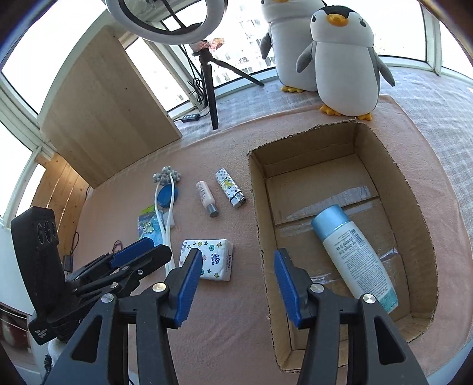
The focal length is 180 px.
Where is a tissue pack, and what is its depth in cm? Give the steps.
Location: (210, 257)
Edge pixels: (204, 279), (207, 239)
Apparent size = sqrt((207 - 204)**2 + (279 - 239)**2) = 40 px
Actual size ~ 5.4 cm
Distance = focal length * actual size / apparent size = 180 * 5.4 / 40 = 24.3 cm
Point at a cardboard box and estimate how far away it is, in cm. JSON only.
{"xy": [394, 192], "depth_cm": 15.4}
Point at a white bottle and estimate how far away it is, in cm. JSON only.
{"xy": [353, 252], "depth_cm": 15.5}
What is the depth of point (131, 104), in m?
0.367
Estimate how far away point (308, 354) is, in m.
0.041
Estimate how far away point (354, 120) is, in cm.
18.5
